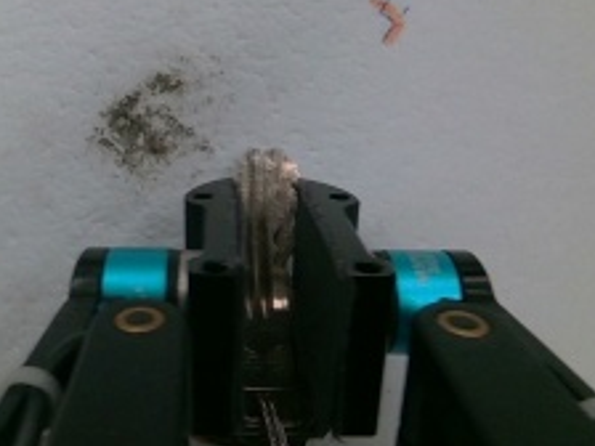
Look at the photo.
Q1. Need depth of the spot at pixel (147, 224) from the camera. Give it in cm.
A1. 11 cm.

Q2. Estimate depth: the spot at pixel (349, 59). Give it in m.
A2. 0.12 m.

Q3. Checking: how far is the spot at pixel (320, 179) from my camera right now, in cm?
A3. 11 cm.

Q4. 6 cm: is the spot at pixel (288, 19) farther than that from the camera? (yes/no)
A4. Yes.

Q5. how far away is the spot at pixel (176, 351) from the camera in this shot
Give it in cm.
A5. 6 cm.

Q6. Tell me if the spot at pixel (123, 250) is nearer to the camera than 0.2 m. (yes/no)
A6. Yes.

